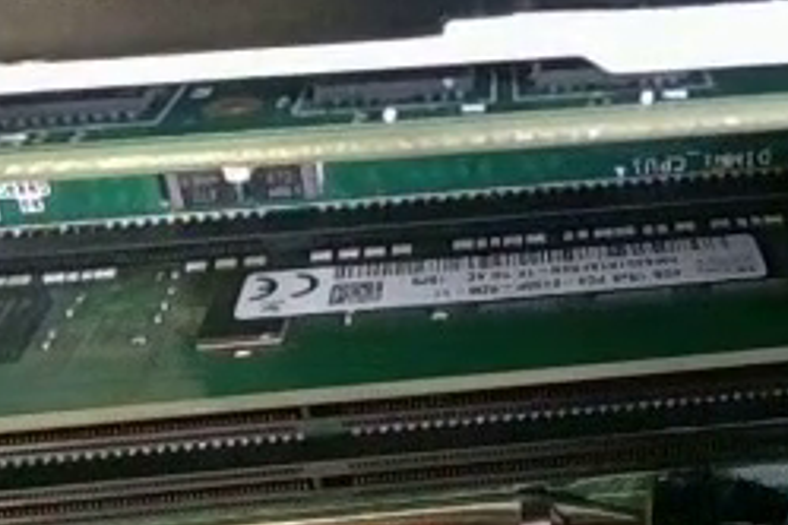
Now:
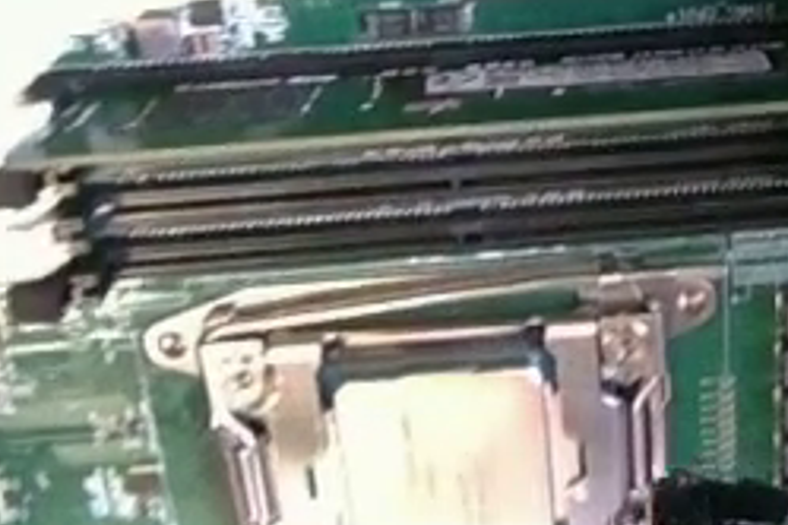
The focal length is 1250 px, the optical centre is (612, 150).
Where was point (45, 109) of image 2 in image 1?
out of view
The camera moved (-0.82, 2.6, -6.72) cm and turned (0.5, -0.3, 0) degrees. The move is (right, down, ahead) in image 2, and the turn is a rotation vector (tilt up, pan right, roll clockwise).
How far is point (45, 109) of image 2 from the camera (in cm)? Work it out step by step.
Match in image 1: out of view, so can't triangulate
Depth by eye ≈ 18.8 cm
